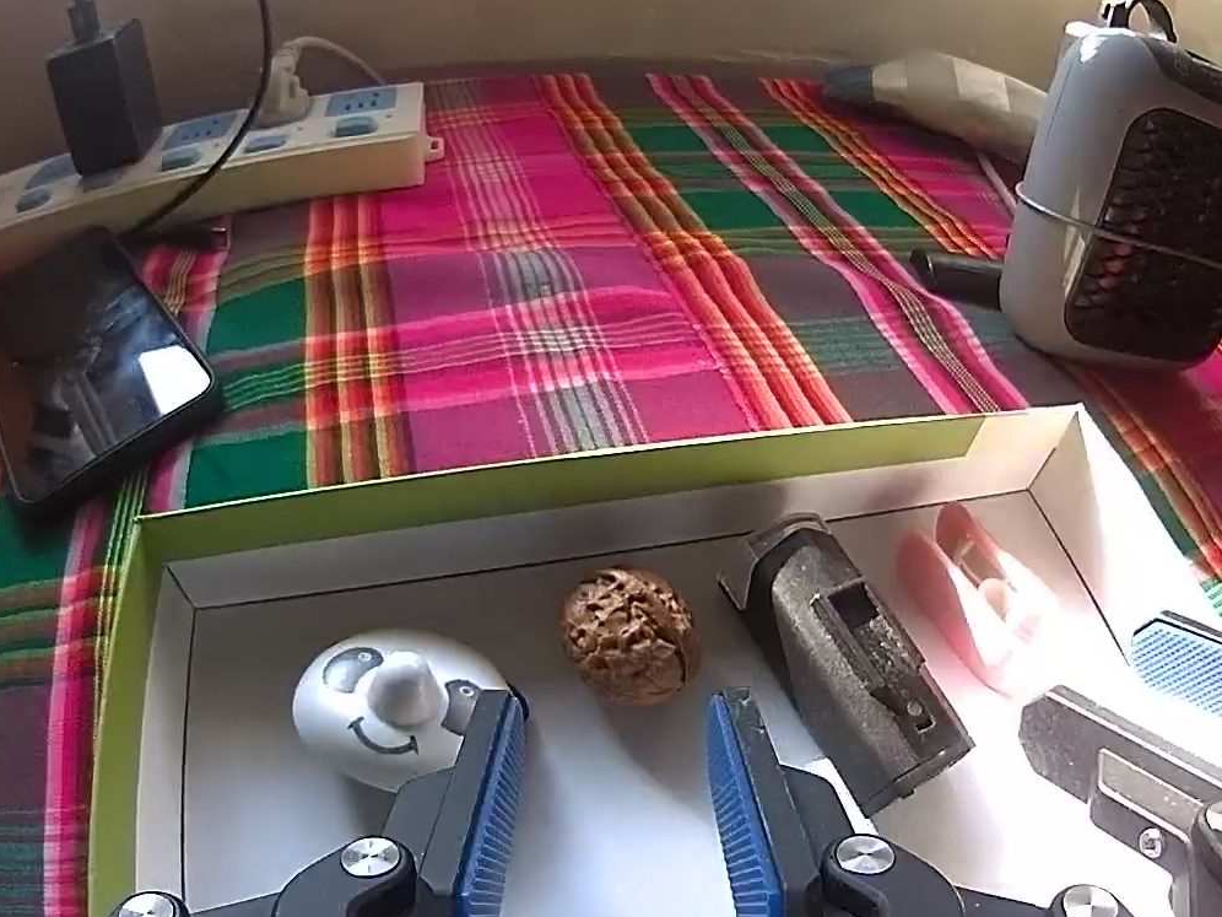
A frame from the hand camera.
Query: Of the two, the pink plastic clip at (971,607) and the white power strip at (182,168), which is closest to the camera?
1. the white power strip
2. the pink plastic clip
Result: 2
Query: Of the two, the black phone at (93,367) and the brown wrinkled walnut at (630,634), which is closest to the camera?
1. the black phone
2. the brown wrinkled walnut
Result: 2
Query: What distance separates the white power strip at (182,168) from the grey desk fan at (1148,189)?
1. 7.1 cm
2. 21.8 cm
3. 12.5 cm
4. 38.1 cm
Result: 4
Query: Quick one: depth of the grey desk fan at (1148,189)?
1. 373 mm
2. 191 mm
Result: 2
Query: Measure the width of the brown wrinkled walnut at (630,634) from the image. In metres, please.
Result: 0.026 m.
